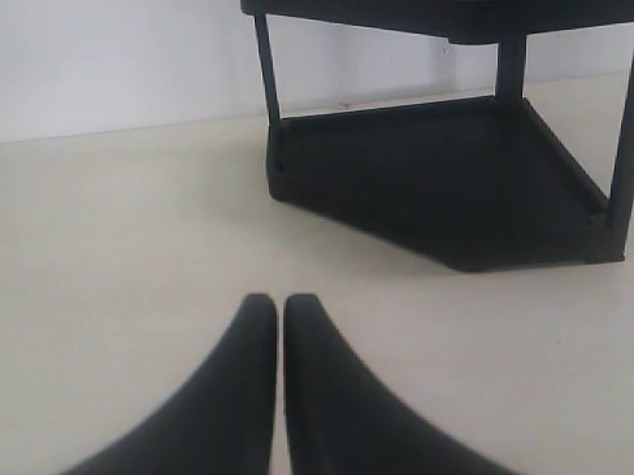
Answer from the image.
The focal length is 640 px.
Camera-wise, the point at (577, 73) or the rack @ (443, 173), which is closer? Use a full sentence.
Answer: Of the point at (577, 73) and the rack @ (443, 173), the one in front from the camera's view is the rack @ (443, 173).
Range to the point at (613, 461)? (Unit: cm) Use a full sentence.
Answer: The range from the camera to the point at (613, 461) is 31.7 centimeters.
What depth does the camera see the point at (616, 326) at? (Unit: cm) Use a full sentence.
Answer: Judging by eye, the point at (616, 326) is 38.7 centimeters from the camera.
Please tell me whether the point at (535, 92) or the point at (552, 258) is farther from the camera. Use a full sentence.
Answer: In terms of distance to the camera, between the point at (535, 92) and the point at (552, 258) the larger belongs to the point at (535, 92).
